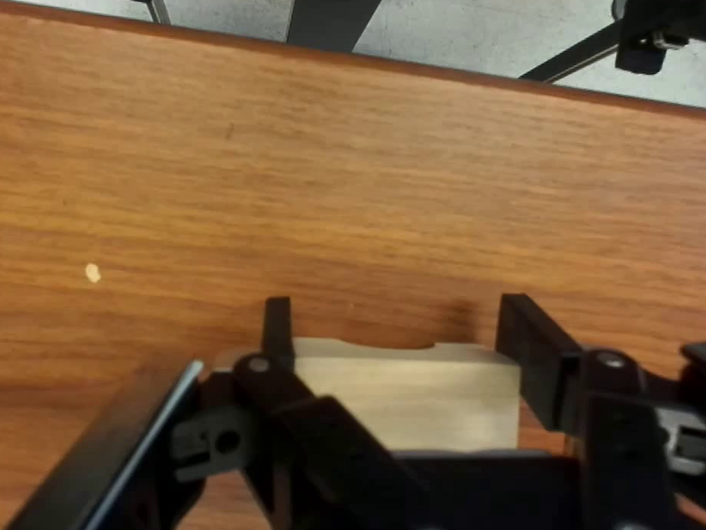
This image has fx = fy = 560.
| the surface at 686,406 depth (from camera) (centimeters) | 12 |
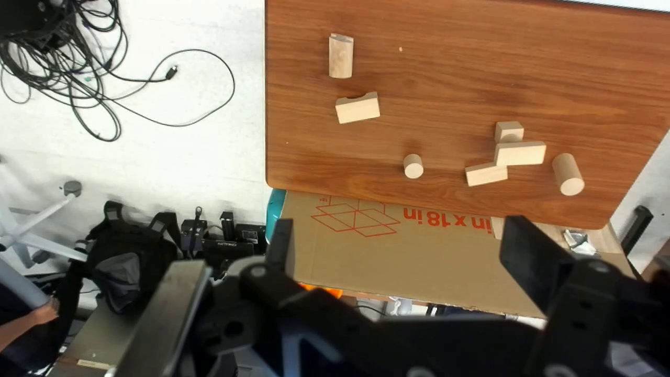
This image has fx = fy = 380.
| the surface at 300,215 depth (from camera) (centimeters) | 67 |
